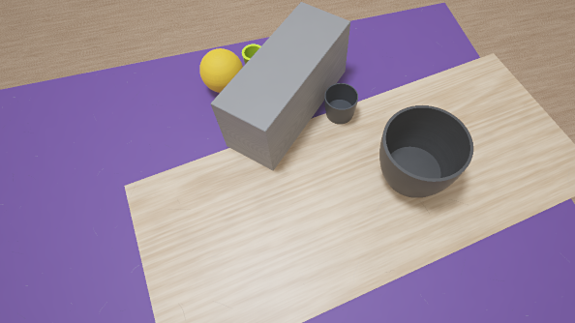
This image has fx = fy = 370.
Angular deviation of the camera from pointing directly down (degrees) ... 29
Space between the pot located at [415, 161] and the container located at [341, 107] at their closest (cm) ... 6.6
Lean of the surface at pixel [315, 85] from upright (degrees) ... 0
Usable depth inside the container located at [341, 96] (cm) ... 3.4
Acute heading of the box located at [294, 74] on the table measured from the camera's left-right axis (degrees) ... 58
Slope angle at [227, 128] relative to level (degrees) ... 90
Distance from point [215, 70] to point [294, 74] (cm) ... 13.8
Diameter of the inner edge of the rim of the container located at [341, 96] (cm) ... 4.6
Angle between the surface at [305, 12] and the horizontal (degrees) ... 0
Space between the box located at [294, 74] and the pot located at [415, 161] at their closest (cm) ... 11.6
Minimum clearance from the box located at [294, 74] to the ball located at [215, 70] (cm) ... 3.8
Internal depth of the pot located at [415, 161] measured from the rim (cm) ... 7.7
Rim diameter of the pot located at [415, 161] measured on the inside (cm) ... 10.4
